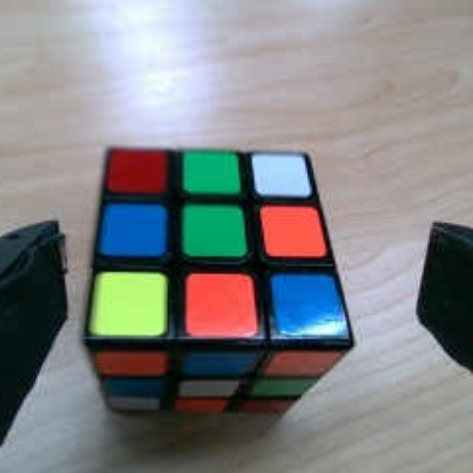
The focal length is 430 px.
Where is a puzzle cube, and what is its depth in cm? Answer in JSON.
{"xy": [217, 320], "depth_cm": 8.7}
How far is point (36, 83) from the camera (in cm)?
21.4
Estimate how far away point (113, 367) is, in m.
0.09
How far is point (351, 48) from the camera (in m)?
0.25
